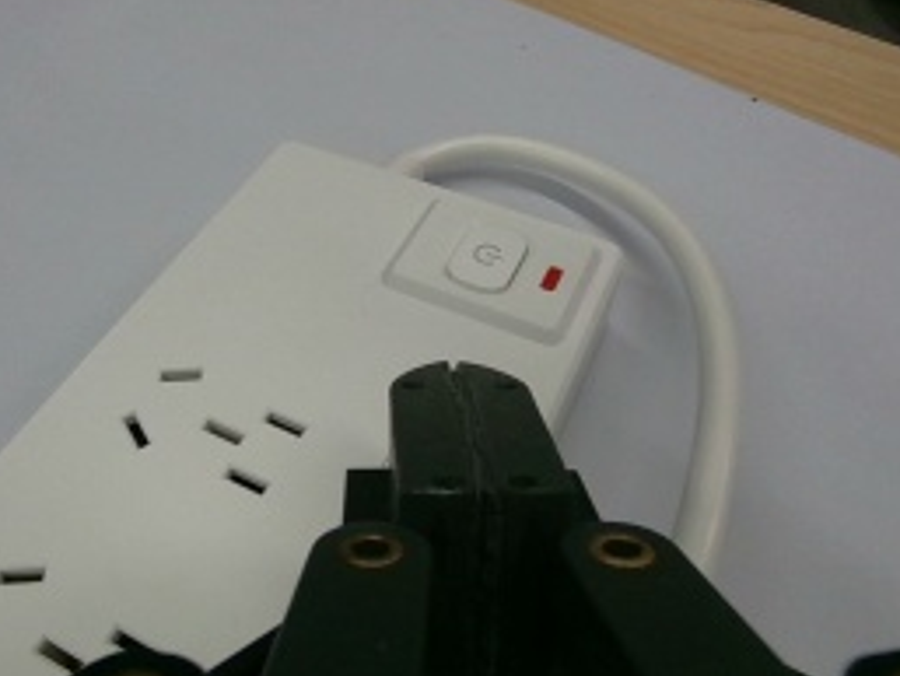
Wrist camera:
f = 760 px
If someone blew on the white power strip from the side facing the middle of the photo, which way would it drift in the image, right or left? Answer: Left
To slide the white power strip toward the centre of the photo, which side of it should you push on, right or left? Answer: Left
Which has less clearance from the photo's bottom edge, the power switch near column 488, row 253 or the white power strip? Answer: The white power strip
